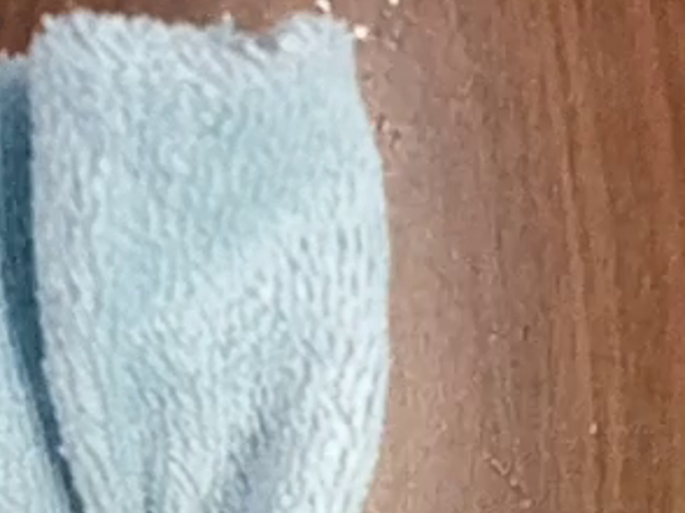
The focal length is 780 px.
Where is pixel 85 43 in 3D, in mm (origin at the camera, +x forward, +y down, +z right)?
(73, -21, -25)

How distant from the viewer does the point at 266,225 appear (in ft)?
0.26

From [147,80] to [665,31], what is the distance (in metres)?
0.12

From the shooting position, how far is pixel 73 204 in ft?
0.24

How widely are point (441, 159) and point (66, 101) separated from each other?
6.8 centimetres

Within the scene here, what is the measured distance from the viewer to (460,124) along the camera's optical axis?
0.13 m

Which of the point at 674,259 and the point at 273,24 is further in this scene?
the point at 674,259

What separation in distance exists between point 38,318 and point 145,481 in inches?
0.85

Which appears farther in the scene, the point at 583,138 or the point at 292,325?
the point at 583,138

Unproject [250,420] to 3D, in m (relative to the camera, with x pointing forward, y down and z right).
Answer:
(0.080, 0.017, -0.009)

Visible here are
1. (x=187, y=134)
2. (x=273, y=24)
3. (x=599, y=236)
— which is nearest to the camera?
(x=187, y=134)

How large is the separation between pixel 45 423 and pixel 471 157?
3.11 inches

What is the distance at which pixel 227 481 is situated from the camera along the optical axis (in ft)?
0.26

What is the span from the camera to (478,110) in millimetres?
129

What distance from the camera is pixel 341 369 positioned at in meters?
0.08

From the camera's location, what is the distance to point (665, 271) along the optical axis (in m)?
0.14

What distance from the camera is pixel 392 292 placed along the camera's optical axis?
119 millimetres

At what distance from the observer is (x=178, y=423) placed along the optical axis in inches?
3.14

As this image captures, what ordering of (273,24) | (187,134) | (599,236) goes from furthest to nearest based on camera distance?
(599,236) → (273,24) → (187,134)

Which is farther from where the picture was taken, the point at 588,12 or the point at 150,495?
the point at 588,12

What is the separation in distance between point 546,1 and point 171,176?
0.09 meters

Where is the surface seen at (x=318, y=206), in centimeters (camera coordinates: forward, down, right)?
(8.1, -0.5, -0.3)

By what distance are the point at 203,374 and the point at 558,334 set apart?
7.4 centimetres
